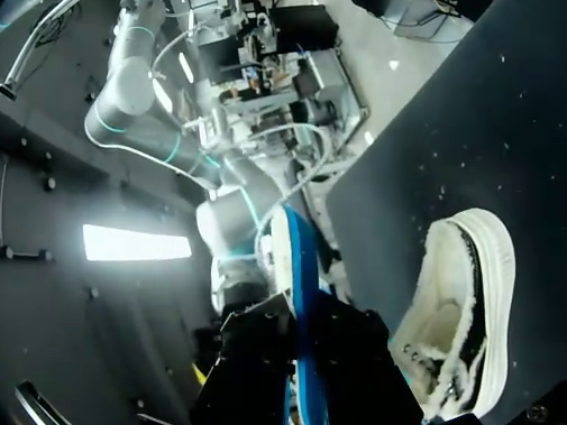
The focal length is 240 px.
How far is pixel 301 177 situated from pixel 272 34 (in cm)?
148.0

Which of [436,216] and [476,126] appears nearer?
[476,126]

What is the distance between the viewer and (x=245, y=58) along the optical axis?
189.6 cm

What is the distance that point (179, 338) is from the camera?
3355mm

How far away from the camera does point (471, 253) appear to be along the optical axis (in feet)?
0.421

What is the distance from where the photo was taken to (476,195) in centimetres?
15.5

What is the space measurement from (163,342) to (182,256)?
1.426m

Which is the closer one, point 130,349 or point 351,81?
point 351,81

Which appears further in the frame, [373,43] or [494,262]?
[373,43]

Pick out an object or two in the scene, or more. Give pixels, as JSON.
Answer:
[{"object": "insole", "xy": [299, 303]}, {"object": "shoe", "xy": [459, 319]}]

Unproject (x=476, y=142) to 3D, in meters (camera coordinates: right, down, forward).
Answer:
(0.156, -0.056, 0.139)

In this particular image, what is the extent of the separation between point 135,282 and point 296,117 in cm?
305.3

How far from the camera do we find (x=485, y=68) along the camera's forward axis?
3.94 inches

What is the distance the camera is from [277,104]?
2063 millimetres

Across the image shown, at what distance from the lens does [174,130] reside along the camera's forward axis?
0.526 m

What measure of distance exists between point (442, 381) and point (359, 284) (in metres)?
0.502

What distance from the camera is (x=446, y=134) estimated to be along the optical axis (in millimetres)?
174

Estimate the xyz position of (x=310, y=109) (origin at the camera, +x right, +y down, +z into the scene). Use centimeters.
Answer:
(25.8, -103.5, 221.5)
